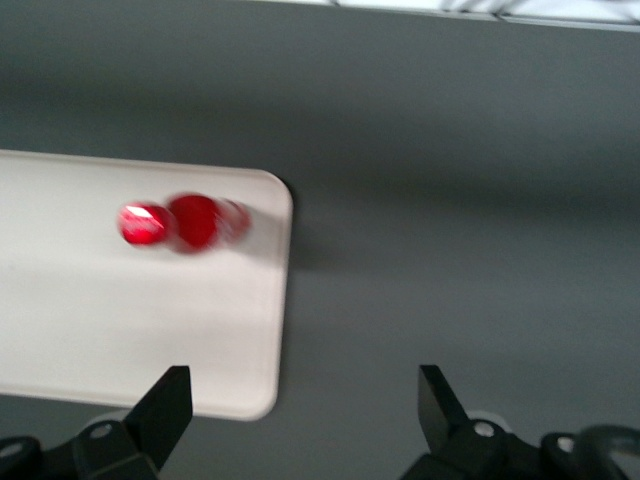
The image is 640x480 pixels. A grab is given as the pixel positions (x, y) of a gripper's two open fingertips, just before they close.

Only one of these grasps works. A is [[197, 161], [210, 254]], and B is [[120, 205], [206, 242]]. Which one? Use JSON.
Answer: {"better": "B", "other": "misses"}

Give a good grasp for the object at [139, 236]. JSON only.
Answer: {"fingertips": [[141, 196], [185, 255]]}

